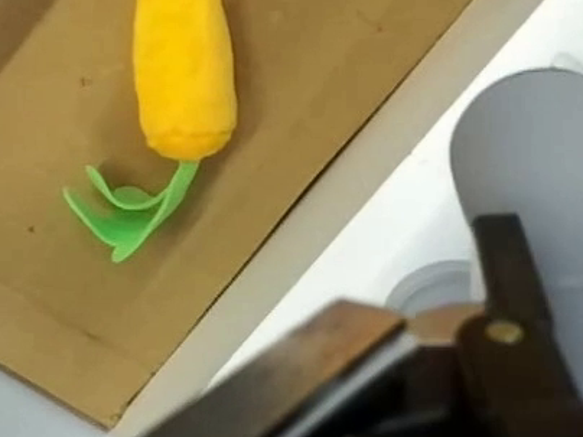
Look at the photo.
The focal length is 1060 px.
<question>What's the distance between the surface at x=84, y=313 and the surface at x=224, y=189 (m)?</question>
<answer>It's about 0.081 m.</answer>
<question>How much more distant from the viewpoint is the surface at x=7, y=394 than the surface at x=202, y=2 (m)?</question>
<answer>It's 0.071 m farther away.</answer>
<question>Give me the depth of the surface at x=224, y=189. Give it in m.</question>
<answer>The camera is 0.451 m from the surface at x=224, y=189.</answer>
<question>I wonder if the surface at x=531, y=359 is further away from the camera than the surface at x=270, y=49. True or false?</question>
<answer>False.</answer>
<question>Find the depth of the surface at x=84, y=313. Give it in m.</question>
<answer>About 0.468 m.</answer>
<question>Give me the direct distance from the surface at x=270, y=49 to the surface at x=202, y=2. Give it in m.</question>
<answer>It comes to 0.044 m.</answer>
